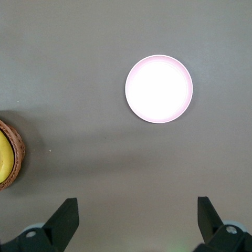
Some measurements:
Q1. The pink plate at (159, 89) width? Use millimetres. Digits only.
A1. 195

Q2. How far off is the pink plate at (159, 89) from whoever took this picture? Use millimetres. Digits only.
A2. 602

